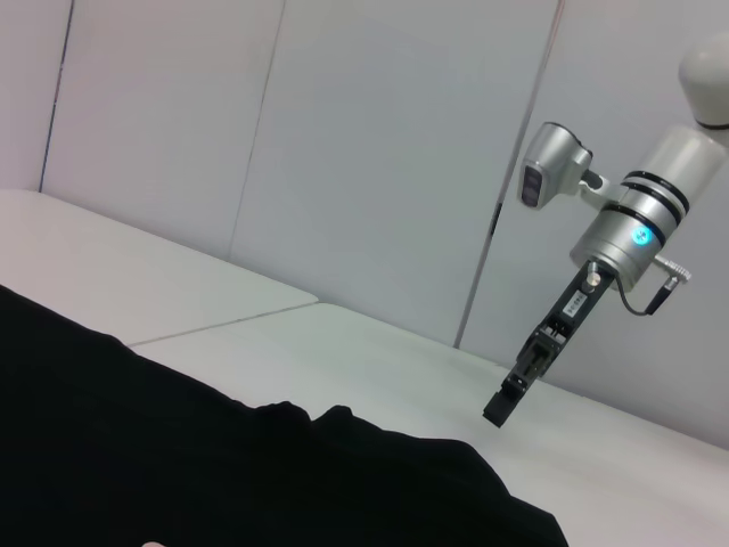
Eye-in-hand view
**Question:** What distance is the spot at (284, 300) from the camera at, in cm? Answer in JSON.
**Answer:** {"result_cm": 89.1}

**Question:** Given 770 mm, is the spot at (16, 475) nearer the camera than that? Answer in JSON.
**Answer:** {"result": true}

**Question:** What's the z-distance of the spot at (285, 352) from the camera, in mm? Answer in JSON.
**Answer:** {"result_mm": 699}

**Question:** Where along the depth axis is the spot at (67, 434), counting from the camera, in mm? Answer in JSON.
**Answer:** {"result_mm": 435}

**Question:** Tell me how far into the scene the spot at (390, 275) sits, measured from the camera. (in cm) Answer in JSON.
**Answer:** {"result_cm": 90.7}

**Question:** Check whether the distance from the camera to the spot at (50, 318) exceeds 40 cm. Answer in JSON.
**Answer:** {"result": true}

